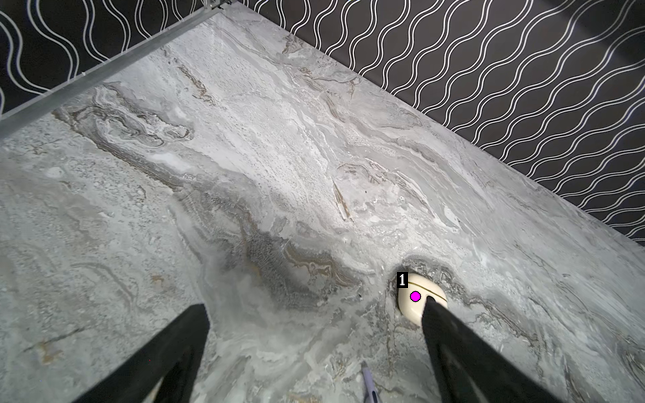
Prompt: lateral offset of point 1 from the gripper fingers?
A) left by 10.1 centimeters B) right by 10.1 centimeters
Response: B

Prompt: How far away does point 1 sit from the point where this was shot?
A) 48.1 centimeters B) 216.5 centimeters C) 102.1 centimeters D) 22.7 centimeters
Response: D

